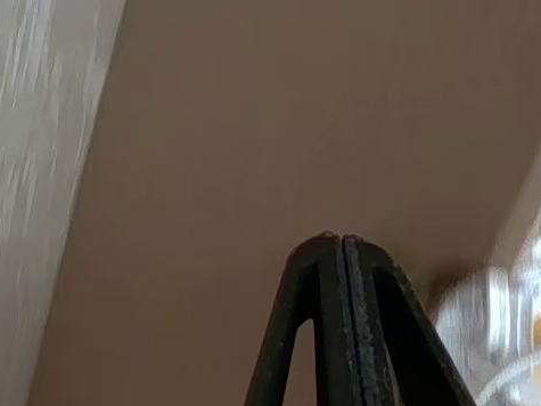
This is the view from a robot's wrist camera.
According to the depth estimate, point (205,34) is 0.169 meters from the camera.
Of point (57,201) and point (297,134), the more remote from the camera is point (57,201).
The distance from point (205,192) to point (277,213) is 0.021 meters.
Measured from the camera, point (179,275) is 0.170 meters away.
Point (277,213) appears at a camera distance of 0.152 meters.
